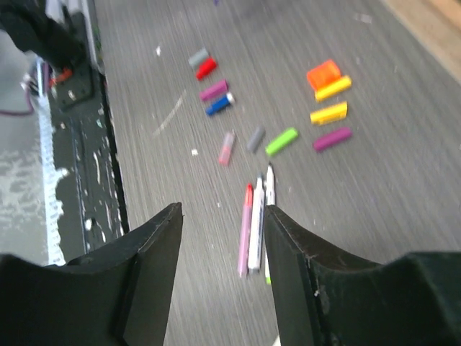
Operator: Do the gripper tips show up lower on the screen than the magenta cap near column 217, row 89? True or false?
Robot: true
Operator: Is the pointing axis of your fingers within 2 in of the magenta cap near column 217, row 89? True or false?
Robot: false
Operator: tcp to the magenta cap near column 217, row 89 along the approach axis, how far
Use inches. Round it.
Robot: 10 in
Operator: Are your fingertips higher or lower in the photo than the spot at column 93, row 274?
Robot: higher
